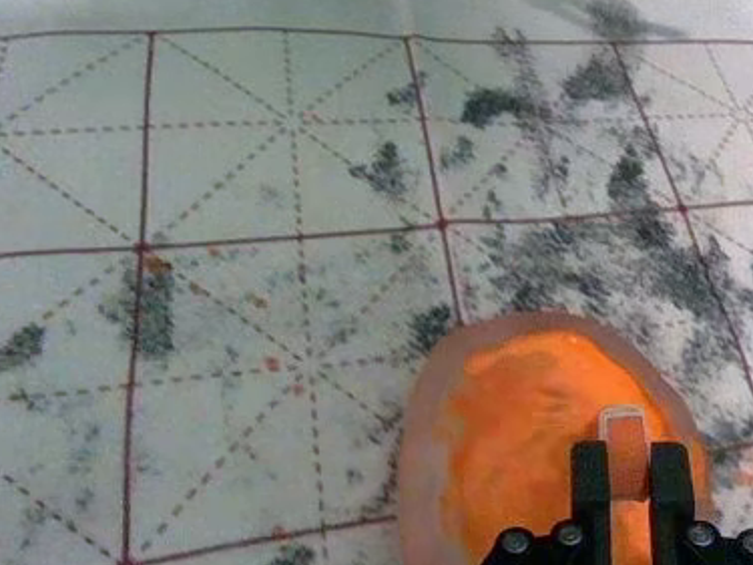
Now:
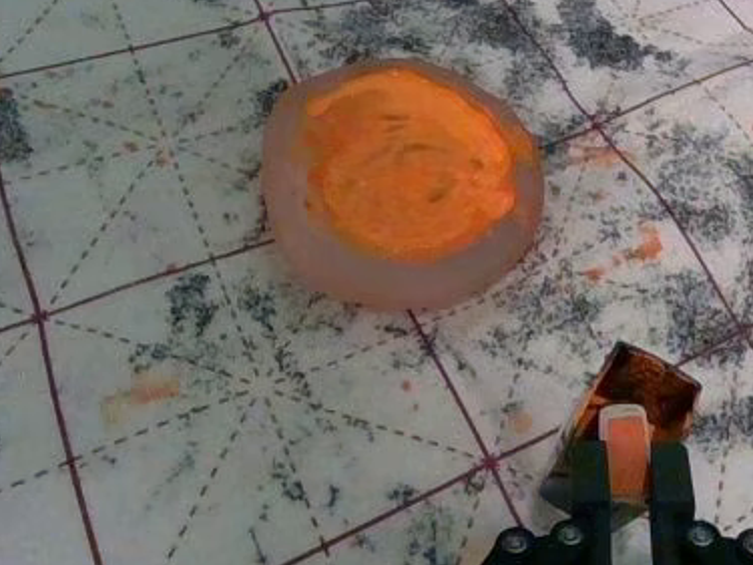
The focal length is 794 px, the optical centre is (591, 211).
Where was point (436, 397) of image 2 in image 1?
out of view
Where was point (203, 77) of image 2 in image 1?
[364, 286]
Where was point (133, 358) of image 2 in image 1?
out of view
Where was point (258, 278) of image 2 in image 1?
out of view
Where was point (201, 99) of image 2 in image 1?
[356, 314]
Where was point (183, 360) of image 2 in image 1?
out of view
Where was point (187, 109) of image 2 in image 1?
[340, 325]
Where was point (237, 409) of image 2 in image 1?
out of view
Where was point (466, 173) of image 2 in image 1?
hidden
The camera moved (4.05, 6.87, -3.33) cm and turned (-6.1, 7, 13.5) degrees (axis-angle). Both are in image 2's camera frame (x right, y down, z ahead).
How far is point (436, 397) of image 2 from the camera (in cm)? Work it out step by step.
Same point in image 1: out of view, so can't triangulate
Depth ~ 24.0 cm
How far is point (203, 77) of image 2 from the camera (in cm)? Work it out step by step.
Same point in image 1: (364, 286)
Lens distortion: small
Corrected for the turn = (364, 286) rotated by (6.1, -7, -13.5) degrees = (273, 268)
Parallax in y = 268 - 77 = 191 px
Pixels from centre = 268 - 211 = 57 px
Depth = (focal length * move down - pixels from centre * move ahead) / parallax = (794 * 6.87 - 57 * (-3.33)) / 191 = (5454.78 - (-189.81)) / 191 = 5644.59 / 191 = 29.6 cm
